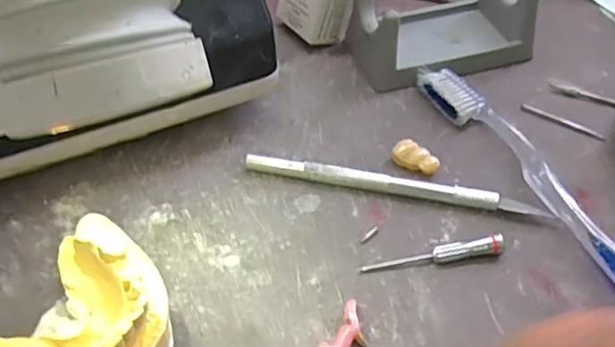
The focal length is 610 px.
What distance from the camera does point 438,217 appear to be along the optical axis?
26.8cm

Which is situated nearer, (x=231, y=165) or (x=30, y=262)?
(x=30, y=262)

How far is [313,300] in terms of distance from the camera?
0.787 feet

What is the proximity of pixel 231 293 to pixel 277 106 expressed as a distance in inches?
4.47

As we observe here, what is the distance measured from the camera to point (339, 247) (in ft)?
0.843

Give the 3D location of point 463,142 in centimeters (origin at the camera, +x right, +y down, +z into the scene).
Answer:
(7.7, -1.5, 30.1)

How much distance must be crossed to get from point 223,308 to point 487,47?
0.212m

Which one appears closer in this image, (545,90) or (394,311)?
(394,311)

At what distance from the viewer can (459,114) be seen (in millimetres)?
303

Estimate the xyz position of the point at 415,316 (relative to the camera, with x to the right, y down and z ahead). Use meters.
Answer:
(0.042, 0.055, 0.235)

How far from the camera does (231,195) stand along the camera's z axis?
0.277 m

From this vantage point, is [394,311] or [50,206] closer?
[394,311]

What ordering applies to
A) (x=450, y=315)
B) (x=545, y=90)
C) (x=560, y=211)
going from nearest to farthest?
1. (x=450, y=315)
2. (x=560, y=211)
3. (x=545, y=90)

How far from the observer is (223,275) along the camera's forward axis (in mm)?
248

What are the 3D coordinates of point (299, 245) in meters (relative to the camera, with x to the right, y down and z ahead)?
(-0.004, 0.031, 0.258)

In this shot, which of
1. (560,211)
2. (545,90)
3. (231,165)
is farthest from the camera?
(545,90)

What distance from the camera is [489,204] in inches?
10.46

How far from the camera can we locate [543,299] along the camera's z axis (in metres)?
0.239

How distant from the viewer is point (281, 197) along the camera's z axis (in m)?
0.276

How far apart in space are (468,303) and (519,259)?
33 mm

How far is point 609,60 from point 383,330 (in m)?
0.223

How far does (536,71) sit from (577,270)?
0.135m

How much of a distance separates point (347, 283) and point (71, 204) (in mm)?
129
